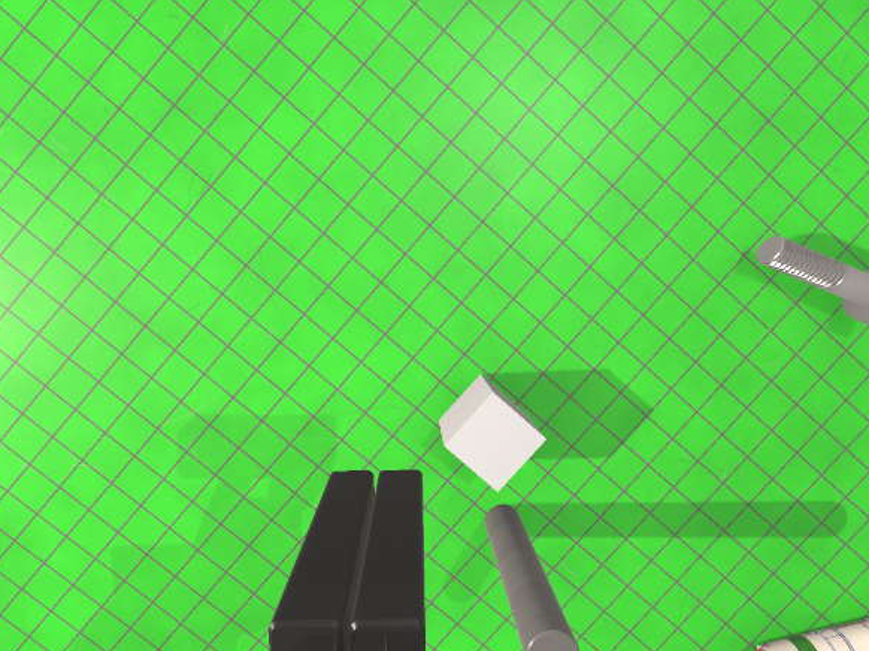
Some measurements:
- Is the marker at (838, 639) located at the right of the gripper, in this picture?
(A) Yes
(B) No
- A
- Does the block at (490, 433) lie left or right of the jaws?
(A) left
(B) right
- B
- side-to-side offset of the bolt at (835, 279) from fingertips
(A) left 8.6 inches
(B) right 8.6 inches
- B
